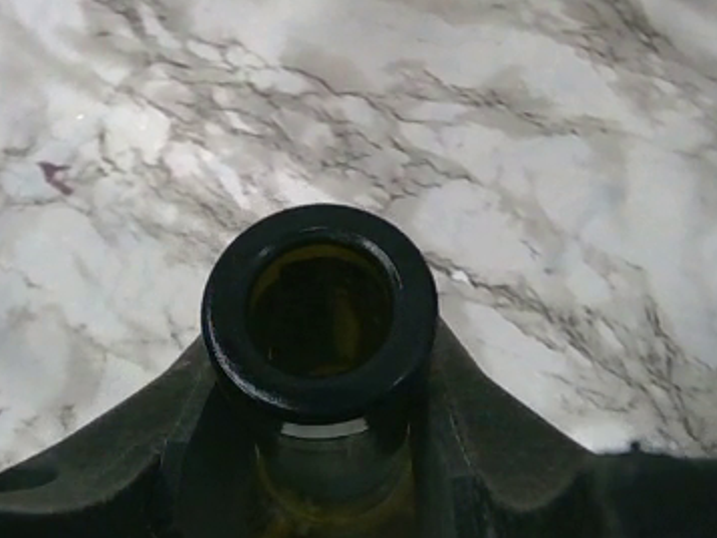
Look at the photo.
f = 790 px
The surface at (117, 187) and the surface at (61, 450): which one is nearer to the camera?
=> the surface at (61, 450)
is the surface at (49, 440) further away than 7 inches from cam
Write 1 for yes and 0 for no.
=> 1
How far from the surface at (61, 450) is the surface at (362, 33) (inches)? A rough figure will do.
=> around 15 inches
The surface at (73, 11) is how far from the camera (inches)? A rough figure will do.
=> around 18 inches
